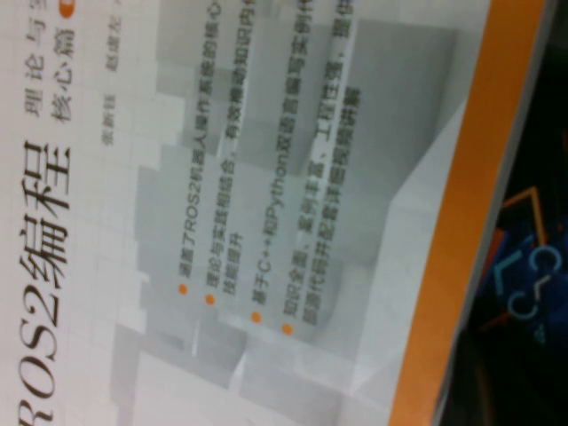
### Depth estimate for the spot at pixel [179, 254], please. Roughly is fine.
14 centimeters

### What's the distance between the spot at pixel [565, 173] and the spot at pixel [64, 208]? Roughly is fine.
13 centimeters

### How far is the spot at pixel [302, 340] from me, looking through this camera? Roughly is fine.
13 centimeters

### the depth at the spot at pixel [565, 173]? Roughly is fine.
11 centimeters

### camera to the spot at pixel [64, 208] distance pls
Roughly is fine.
15 centimeters

